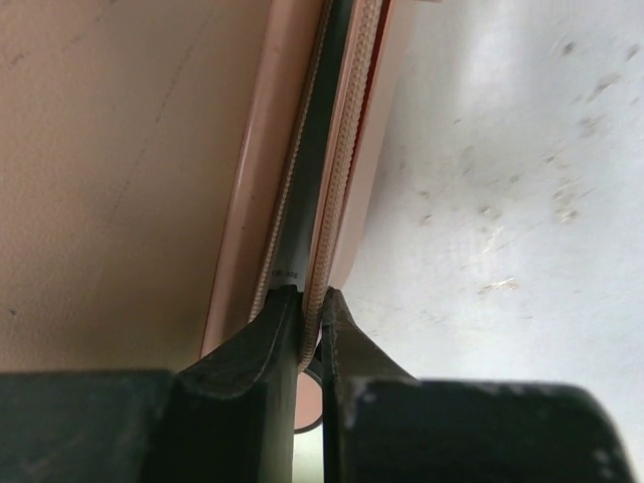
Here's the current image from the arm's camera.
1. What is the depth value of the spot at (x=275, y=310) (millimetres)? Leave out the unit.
117
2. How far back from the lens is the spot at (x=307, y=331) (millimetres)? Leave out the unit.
123
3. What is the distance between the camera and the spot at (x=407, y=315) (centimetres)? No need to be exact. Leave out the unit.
25
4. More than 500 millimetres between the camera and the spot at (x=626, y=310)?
No.
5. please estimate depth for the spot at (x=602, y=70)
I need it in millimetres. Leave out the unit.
173
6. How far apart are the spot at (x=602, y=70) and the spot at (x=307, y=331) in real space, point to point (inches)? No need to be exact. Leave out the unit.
6
